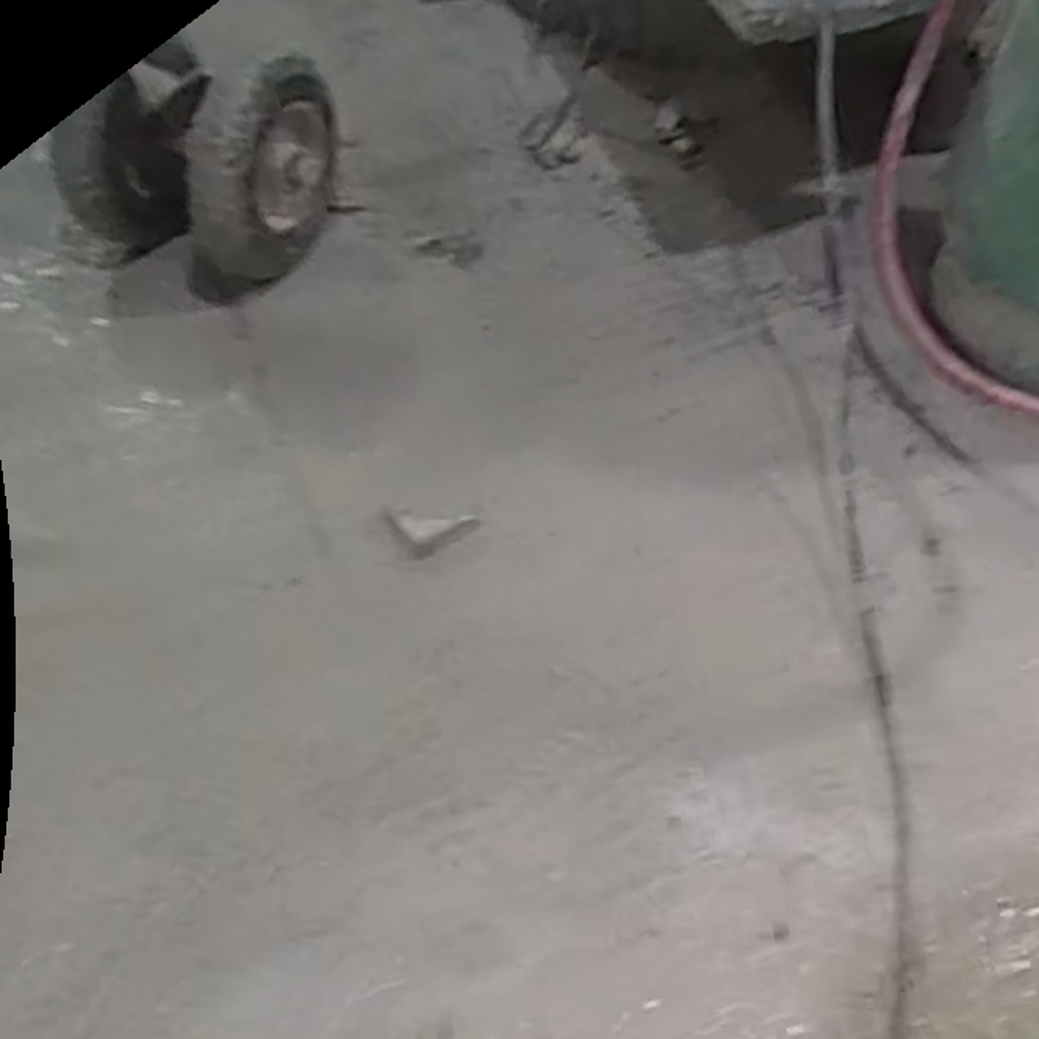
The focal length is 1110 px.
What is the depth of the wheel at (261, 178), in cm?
96.4
